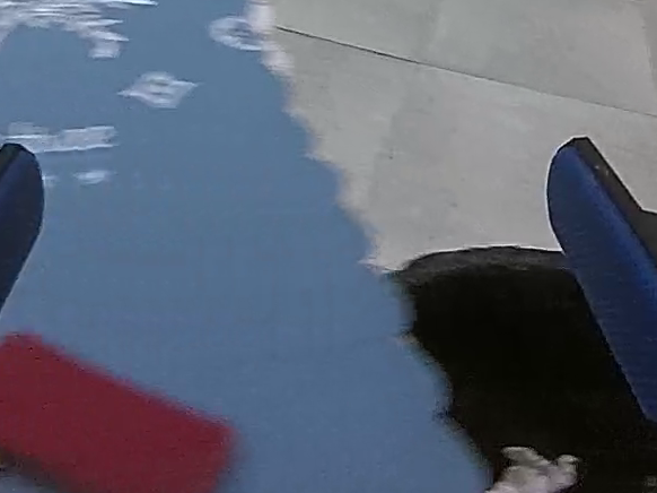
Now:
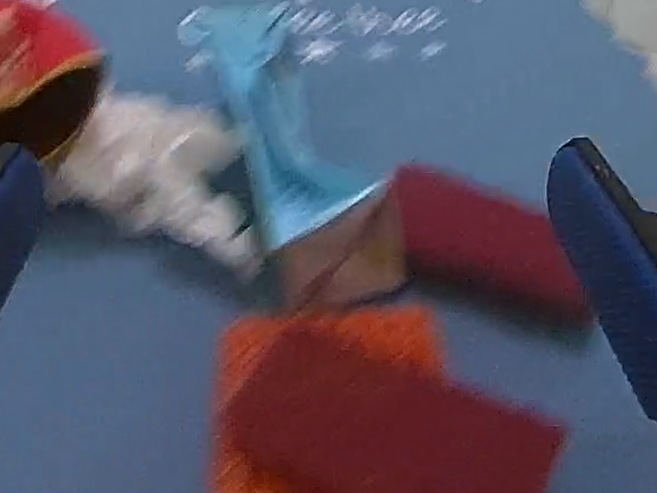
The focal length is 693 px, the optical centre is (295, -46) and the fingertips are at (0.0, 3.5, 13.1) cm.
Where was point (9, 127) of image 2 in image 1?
out of view
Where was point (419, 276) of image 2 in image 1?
[17, 460]
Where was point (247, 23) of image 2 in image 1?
out of view
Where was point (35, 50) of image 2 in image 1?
out of view
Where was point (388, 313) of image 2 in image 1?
out of view
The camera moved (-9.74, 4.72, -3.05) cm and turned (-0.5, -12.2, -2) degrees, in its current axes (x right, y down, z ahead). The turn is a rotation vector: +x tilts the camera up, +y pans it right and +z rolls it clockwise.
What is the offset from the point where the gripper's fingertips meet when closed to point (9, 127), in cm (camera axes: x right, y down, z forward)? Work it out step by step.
In image 1: out of view, so can't triangulate
Estimated depth ≈ 21.0 cm
Right of the camera ≈ -9.5 cm
Down from the camera ≈ 5.7 cm
From the fingertips = (right, down, depth) − fingertips = (-9.5, 5.7, 21.0) − (0.0, 3.5, 13.1) = (-9.5, 2.2, 7.9) cm
Between the fingers? no
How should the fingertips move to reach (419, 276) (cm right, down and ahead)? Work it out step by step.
In image 1: (17, 460)
Lens distortion: too large to triangulate
Estimated depth ≈ 21.1 cm
Right of the camera ≈ 4.1 cm
Down from the camera ≈ 10.7 cm
From the fingertips = (right, down, depth) − fingertips = (4.1, 10.7, 21.1) − (0.0, 3.5, 13.1) = (4.1, 7.2, 8.0) cm
Between the fingers? no
